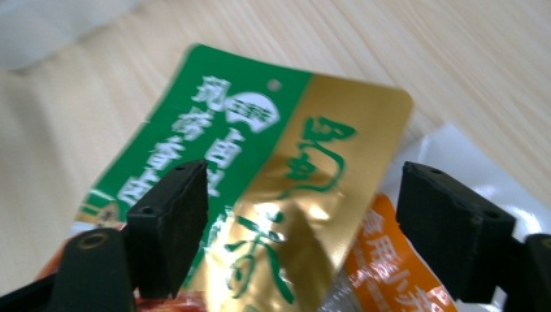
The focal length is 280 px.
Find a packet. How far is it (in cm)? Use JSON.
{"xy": [293, 131], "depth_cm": 15.5}
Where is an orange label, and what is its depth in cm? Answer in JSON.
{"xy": [397, 285], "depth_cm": 13.5}
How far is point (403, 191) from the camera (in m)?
0.09
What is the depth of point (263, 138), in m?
0.16
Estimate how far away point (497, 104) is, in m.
0.18
